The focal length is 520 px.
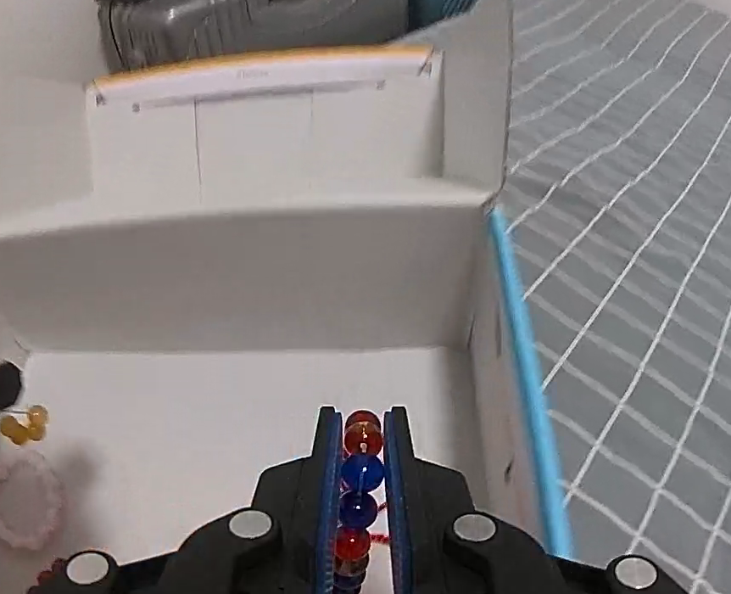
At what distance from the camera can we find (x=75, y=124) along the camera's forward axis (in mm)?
424

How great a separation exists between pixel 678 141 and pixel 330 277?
52.3cm

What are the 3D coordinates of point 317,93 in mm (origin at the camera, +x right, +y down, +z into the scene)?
(-43, -181, 442)

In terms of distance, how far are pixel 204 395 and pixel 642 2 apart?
102.6 cm

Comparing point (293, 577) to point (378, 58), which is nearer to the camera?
point (293, 577)

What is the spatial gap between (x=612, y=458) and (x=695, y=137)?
49.4 centimetres

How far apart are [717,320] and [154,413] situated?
16.85 inches

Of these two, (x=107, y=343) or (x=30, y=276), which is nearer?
(x=30, y=276)

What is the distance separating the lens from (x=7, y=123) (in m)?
0.32

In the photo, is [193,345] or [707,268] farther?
[707,268]

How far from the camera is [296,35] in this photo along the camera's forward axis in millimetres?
651

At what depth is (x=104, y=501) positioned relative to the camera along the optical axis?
272 millimetres

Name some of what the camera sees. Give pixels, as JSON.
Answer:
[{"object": "pale pink bracelet", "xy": [23, 498]}]

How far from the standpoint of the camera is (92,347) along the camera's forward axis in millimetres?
334

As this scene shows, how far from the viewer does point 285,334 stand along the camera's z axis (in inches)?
12.61

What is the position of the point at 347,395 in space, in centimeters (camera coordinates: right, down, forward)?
(-1.1, 5.9, 31.3)

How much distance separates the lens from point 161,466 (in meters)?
0.29

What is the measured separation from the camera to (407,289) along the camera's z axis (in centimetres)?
28.8
